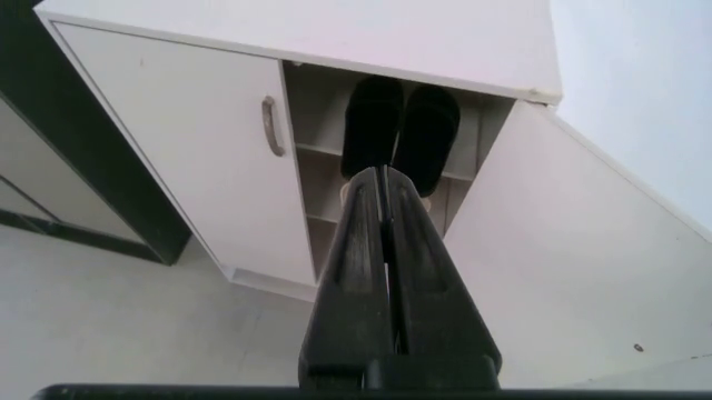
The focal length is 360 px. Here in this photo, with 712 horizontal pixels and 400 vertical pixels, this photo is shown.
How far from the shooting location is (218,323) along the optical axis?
1027 millimetres

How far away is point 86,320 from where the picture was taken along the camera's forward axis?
3.420 ft

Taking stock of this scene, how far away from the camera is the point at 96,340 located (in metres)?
1.012

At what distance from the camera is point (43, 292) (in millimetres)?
1091

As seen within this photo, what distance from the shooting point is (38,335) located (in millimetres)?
1027

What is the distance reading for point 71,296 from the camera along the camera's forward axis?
1081mm

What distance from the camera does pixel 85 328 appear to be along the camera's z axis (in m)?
1.031
